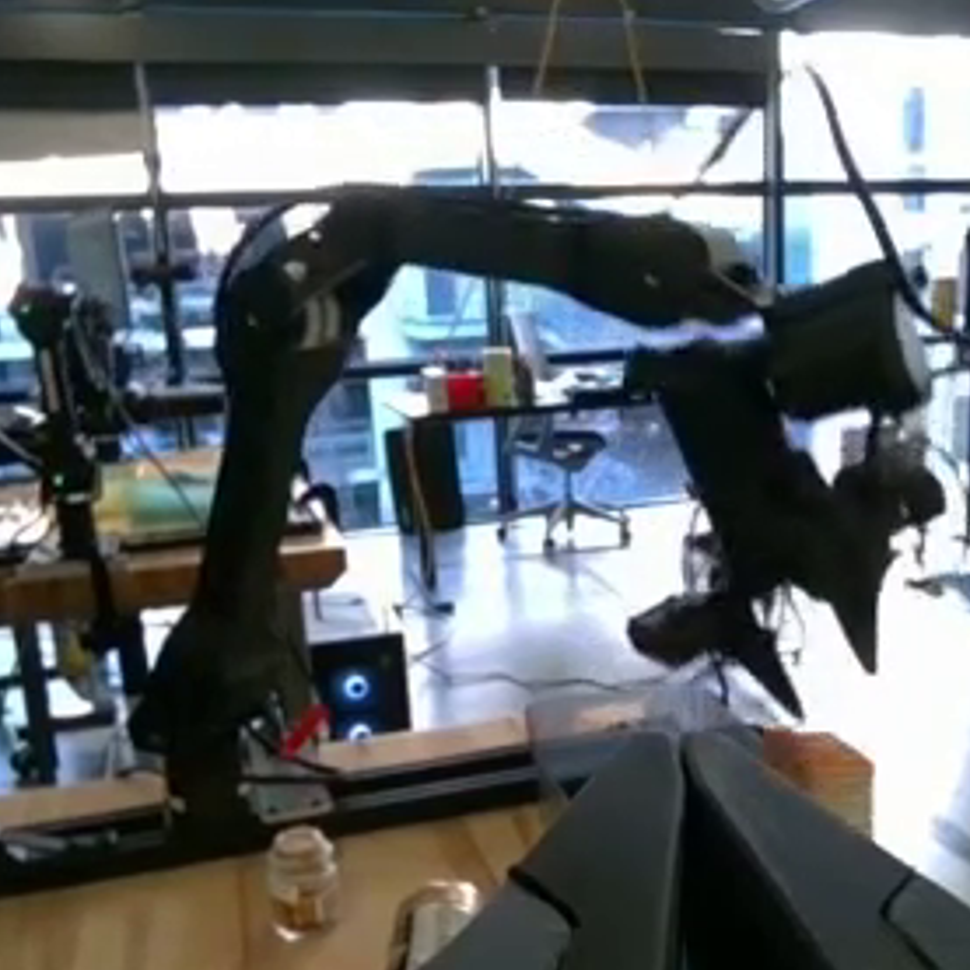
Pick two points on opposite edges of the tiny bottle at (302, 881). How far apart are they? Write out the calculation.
Physical size ≈ 6.7 cm
Edge pixels: (302, 828), (302, 936)
Size in pixels = 936 − 828 = 108 px
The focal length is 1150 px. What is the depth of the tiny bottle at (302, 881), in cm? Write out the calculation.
Distance = focal length × physical size / size in pixels = 1150 × 6.7 / 108 = 71.3 cm
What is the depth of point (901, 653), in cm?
372.6
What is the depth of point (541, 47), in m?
4.032
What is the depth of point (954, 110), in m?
4.563
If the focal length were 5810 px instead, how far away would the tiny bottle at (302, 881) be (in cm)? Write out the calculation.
Distance = focal length × physical size / size in pixels = 5810 × 6.7 / 108 = 360.4 cm
